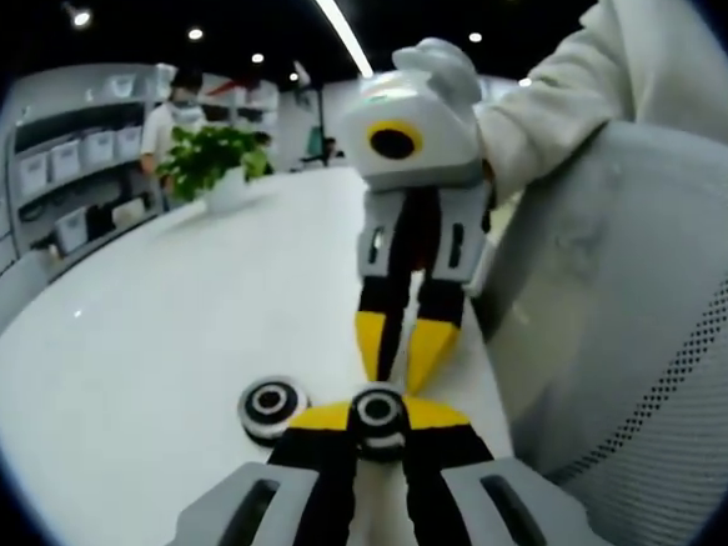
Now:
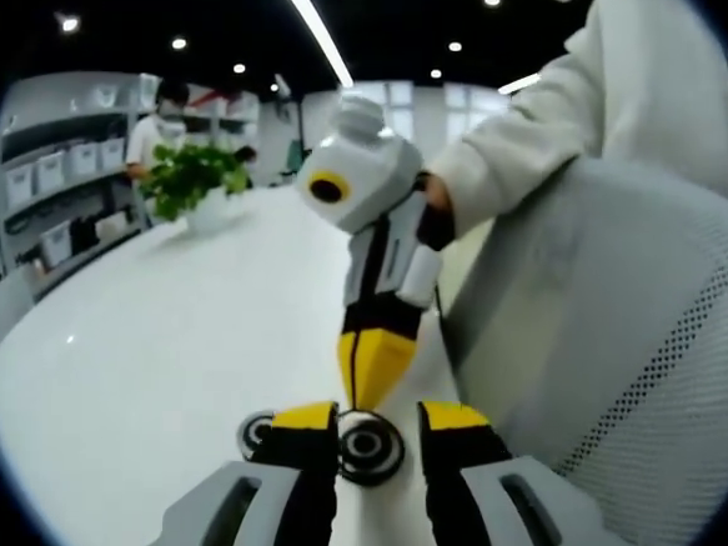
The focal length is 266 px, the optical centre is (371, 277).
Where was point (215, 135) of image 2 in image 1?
[234, 123]
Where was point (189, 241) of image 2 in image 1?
[206, 221]
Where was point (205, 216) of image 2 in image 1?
[223, 197]
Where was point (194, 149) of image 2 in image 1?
[212, 130]
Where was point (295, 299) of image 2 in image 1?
[313, 272]
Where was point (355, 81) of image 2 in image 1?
[374, 71]
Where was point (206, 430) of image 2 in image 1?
[209, 403]
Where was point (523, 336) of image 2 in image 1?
[557, 310]
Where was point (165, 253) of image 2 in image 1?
[181, 232]
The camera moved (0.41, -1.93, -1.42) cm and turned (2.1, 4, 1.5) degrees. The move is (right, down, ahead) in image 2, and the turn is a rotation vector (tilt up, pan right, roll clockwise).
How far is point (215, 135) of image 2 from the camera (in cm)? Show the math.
In image 1: (234, 123)
Lens distortion: too large to triangulate
Depth by eye ≈ 267.7 cm
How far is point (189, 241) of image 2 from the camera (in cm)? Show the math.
In image 1: (206, 221)
Lens distortion: too large to triangulate
Depth by eye ≈ 62.1 cm
